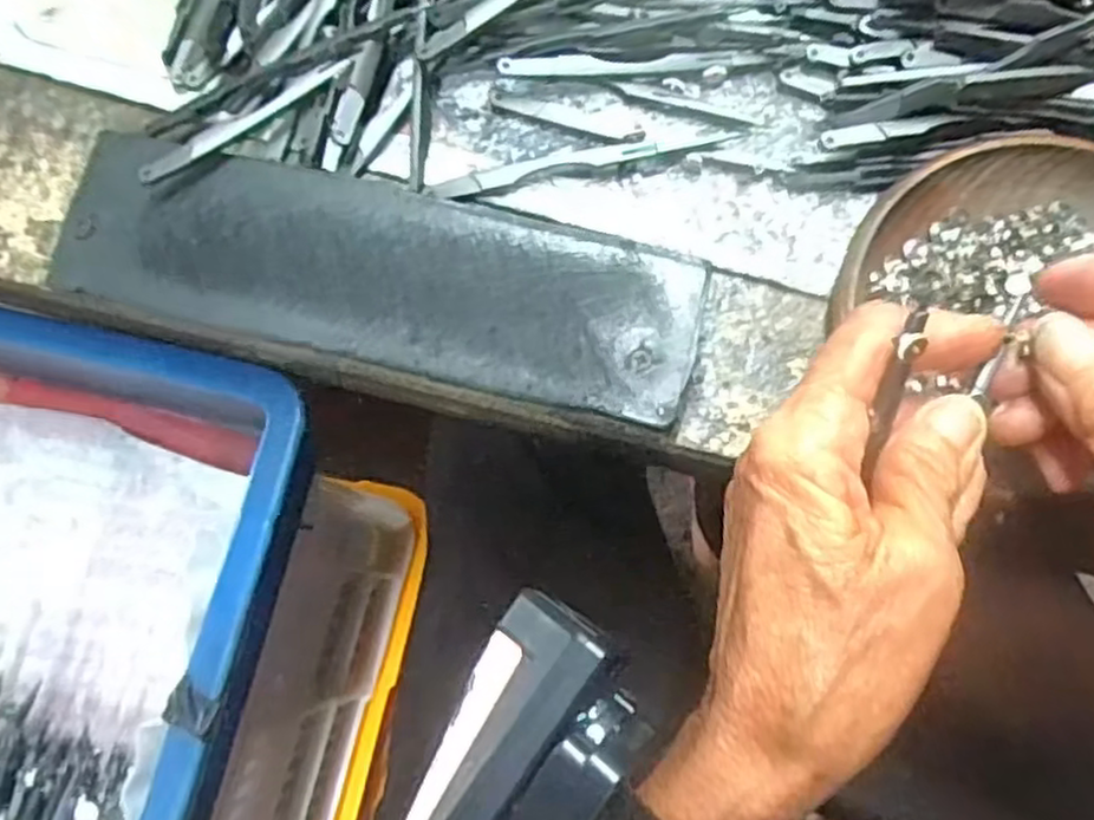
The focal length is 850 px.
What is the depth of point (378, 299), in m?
0.275
